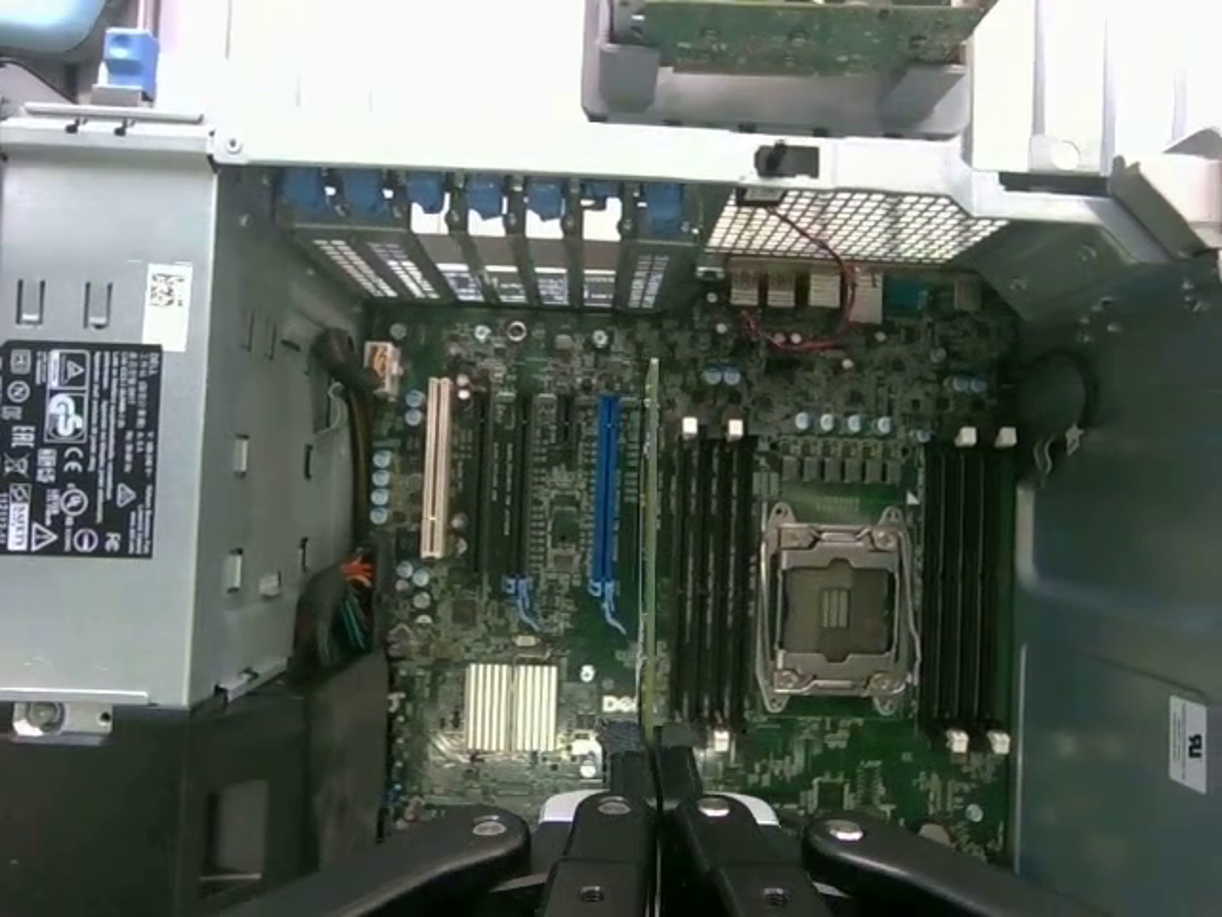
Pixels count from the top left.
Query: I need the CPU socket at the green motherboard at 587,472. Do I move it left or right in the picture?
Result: left
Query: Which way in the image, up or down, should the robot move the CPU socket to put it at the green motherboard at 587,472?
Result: up
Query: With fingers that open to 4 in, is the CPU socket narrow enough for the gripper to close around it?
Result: yes
